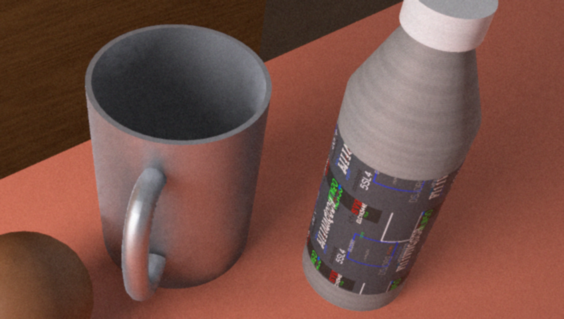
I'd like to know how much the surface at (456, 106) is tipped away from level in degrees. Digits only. 67
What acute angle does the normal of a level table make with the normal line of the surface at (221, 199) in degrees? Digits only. 90
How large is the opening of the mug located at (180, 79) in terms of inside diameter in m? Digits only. 0.07
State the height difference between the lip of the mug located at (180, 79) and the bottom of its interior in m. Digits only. 0.09
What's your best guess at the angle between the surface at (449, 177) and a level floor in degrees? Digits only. 89
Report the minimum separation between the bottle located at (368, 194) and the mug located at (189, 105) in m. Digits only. 0.03
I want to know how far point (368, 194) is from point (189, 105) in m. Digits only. 0.11
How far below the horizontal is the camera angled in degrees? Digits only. 46
